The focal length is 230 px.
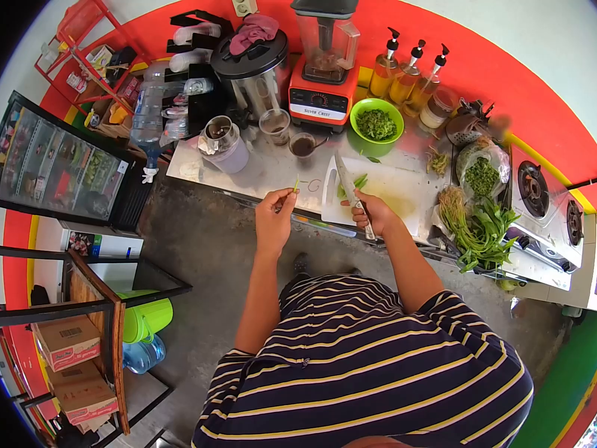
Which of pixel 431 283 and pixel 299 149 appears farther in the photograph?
pixel 299 149

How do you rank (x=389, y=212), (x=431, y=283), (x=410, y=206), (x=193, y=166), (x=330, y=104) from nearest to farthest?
(x=431, y=283), (x=389, y=212), (x=330, y=104), (x=410, y=206), (x=193, y=166)

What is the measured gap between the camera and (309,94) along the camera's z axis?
22.66 inches

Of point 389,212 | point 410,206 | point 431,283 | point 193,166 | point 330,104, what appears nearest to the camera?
point 431,283

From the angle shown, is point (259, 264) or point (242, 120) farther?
point (242, 120)

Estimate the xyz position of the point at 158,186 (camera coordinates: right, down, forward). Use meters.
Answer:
(-1.147, -0.304, 1.597)

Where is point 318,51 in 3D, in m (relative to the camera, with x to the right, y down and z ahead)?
(0.041, -0.453, 0.474)

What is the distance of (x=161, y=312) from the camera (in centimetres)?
130.6

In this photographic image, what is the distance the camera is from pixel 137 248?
4.779 ft

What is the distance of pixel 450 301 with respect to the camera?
1.037 feet

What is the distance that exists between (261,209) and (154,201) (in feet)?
5.055

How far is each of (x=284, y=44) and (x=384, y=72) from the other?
0.990ft

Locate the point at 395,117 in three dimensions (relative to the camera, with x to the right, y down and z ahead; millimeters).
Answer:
(306, -347, 631)

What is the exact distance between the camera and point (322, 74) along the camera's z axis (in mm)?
527

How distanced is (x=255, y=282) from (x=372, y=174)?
1.538ft

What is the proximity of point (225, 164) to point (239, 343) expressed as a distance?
53.0cm

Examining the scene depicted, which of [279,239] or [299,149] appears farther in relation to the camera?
[299,149]

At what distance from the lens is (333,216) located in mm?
665

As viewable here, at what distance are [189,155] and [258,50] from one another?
44.7cm

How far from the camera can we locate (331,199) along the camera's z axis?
0.671 meters

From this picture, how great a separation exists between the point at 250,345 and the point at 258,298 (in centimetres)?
9.6

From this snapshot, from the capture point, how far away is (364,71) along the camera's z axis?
25.41 inches

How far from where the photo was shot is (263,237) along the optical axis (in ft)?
1.399
